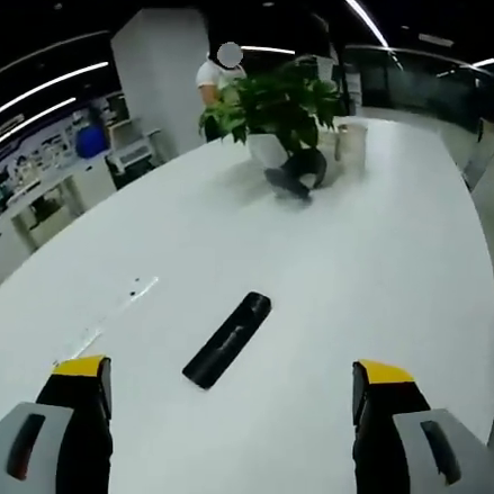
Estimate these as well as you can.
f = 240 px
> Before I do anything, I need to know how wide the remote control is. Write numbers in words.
four centimetres
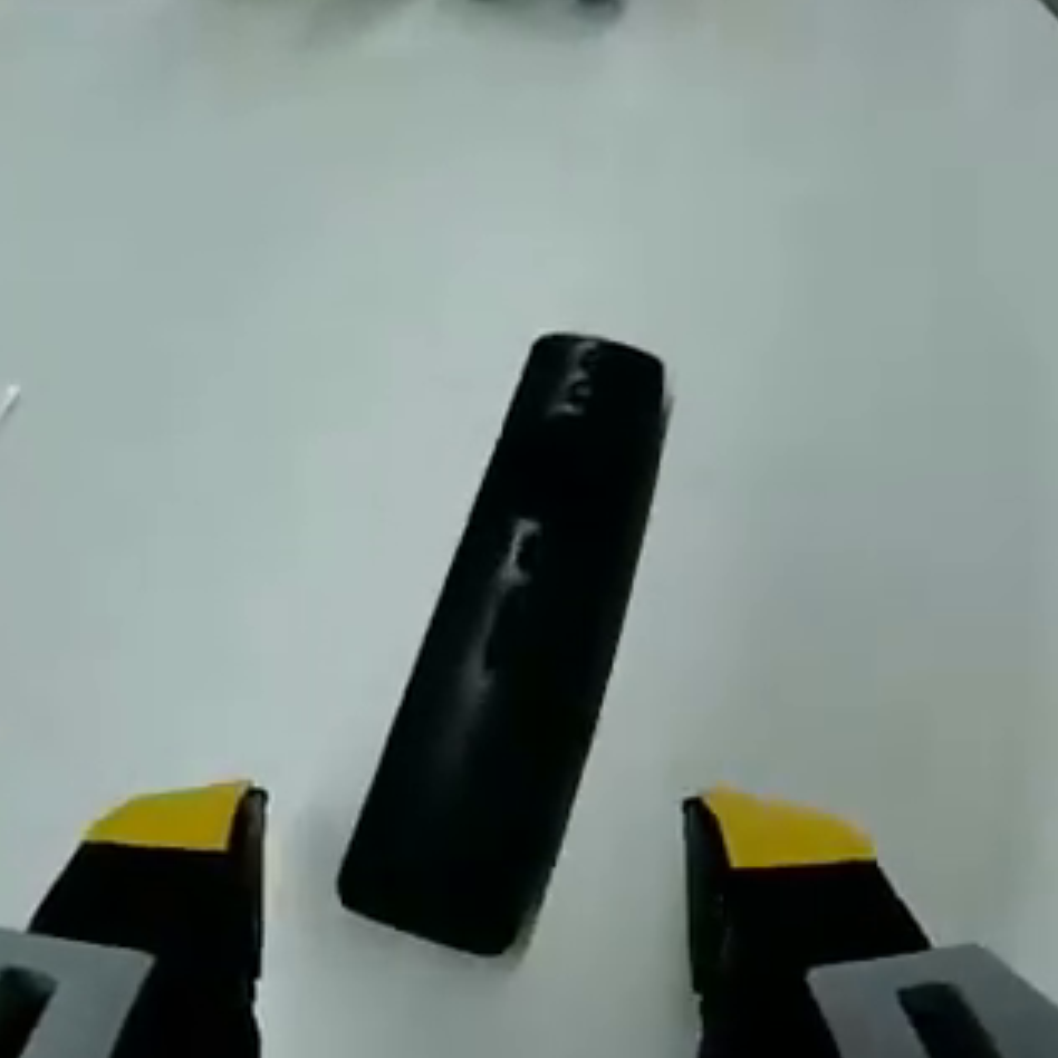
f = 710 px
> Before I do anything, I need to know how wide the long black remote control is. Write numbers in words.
four centimetres
